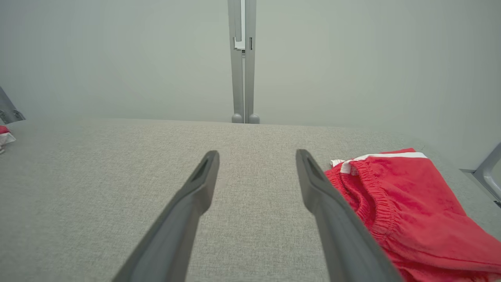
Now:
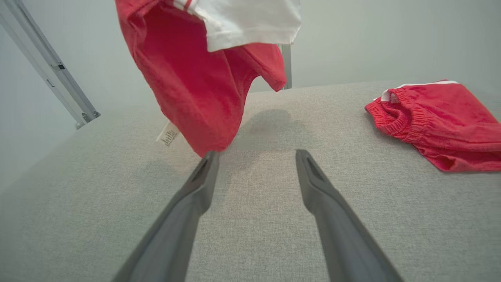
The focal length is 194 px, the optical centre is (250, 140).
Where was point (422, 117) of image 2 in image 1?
[387, 216]
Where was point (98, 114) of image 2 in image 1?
[19, 114]
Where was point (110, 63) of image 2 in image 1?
[37, 56]
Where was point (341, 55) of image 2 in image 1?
[306, 88]
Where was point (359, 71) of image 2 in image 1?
[322, 107]
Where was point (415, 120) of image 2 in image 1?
[379, 219]
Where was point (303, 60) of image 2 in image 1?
[267, 88]
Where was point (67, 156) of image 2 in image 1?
out of view
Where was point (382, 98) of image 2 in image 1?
[342, 169]
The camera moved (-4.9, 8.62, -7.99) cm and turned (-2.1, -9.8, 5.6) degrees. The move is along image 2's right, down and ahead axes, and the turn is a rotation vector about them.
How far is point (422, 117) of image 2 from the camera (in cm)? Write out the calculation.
In image 1: (387, 216)
Lens distortion: too large to triangulate
Depth by eye ≈ 24.9 cm
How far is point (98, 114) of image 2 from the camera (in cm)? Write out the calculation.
In image 1: (19, 114)
Lens distortion: too large to triangulate
Depth by eye ≈ 103.6 cm
